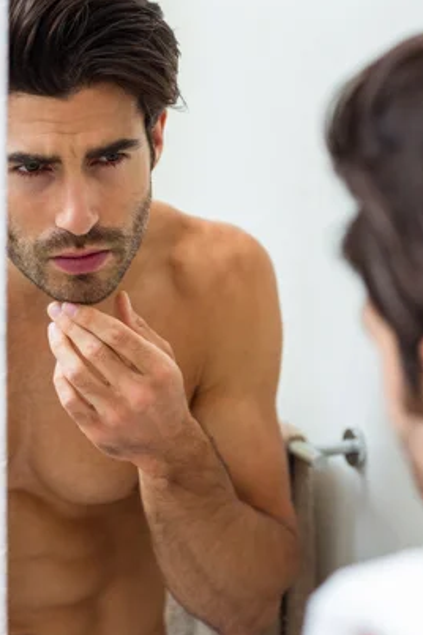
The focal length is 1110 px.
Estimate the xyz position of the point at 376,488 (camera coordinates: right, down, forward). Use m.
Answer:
(0.16, 0.16, 1.05)

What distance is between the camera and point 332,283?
1030 mm

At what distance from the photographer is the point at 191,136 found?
3.20 ft

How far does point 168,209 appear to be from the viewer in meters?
0.98

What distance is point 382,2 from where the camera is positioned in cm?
102

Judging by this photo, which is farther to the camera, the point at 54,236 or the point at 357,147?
the point at 54,236

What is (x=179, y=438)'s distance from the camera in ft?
3.30

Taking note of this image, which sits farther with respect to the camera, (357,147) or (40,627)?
(40,627)

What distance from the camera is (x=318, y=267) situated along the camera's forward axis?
102cm

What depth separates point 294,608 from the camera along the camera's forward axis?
1.06 meters

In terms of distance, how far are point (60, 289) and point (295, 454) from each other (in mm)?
267

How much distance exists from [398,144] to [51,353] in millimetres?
462

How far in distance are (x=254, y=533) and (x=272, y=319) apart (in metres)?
0.20

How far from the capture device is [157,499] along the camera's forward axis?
1.01 meters

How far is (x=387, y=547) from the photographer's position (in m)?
1.07

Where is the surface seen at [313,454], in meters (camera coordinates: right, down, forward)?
(0.10, 0.13, 1.03)

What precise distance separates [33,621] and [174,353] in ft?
0.90

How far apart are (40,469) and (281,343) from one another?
0.25 meters

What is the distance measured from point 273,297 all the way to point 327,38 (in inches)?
9.4

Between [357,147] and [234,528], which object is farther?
[234,528]

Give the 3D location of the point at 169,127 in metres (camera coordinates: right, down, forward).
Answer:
(-0.04, -0.17, 0.97)
